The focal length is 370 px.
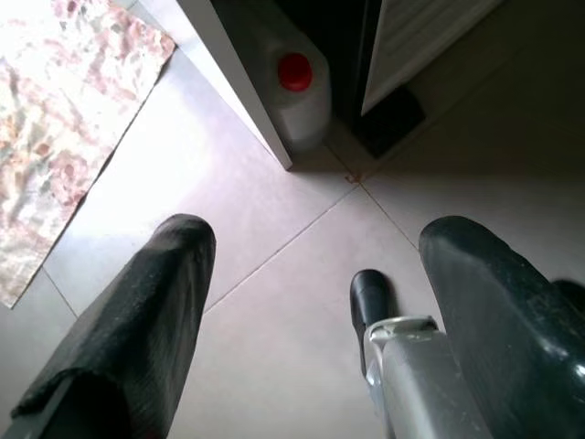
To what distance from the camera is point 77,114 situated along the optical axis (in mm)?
735

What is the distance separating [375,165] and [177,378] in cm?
61.2

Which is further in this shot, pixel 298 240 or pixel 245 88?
pixel 298 240

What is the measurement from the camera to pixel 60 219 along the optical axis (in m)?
0.73

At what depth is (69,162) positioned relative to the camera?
0.73 m

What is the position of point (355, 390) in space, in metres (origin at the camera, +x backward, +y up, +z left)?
(-0.632, -0.290, -0.102)

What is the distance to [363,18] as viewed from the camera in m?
0.34

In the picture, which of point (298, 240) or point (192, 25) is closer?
point (192, 25)

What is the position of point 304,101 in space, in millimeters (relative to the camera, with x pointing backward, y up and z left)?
(-467, 148, -12)

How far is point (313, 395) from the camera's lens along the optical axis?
0.64 meters

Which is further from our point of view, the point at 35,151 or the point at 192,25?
the point at 35,151

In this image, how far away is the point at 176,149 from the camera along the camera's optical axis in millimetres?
703

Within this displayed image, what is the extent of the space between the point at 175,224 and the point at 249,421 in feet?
2.19

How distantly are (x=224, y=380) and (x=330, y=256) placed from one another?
0.967 ft

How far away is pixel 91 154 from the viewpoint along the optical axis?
2.382 ft

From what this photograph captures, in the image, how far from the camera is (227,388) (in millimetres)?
666

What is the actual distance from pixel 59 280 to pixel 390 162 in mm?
670

